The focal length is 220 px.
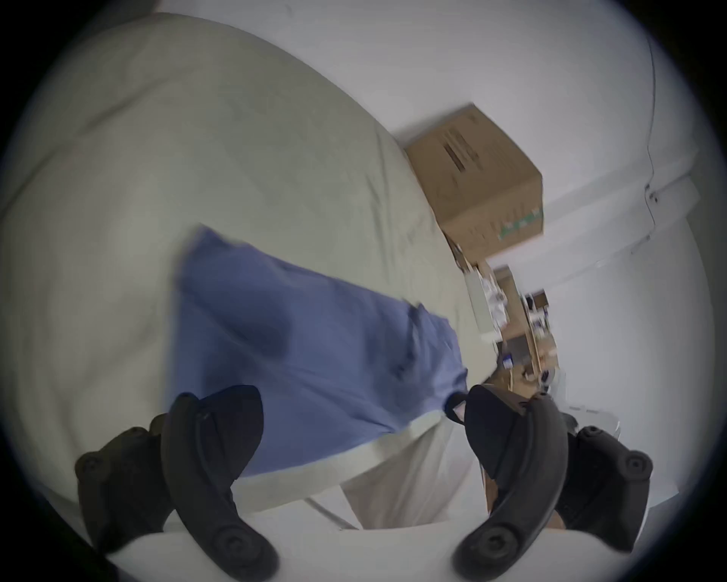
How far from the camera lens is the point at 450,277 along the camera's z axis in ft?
2.146

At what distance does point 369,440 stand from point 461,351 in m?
0.402

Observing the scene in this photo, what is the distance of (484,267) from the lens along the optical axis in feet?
4.408

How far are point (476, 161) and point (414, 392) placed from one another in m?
0.970

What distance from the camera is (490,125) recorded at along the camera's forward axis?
2.348ft

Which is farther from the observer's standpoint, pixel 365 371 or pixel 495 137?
pixel 495 137

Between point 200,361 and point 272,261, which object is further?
point 272,261

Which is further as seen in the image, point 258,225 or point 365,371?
point 365,371

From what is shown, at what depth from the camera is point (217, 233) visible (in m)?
0.154

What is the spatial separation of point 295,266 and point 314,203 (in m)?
0.108

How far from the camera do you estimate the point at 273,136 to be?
0.807 feet

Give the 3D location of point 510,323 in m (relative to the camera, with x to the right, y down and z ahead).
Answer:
(1.210, 0.259, 1.505)

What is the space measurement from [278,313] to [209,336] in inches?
2.33

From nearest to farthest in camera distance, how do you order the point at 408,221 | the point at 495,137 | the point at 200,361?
the point at 200,361 → the point at 408,221 → the point at 495,137

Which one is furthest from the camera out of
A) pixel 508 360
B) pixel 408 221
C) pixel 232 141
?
pixel 508 360

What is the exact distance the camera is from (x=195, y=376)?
103 millimetres

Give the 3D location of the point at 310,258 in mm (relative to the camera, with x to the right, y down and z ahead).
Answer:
(-58, -37, 230)

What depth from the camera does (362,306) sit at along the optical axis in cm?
26.1

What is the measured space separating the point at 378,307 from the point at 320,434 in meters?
0.171

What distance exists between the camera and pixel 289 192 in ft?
0.775

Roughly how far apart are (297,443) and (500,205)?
973 mm

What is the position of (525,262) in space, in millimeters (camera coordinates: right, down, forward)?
(2190, -401, 2375)

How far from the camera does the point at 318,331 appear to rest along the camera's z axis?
0.192 m
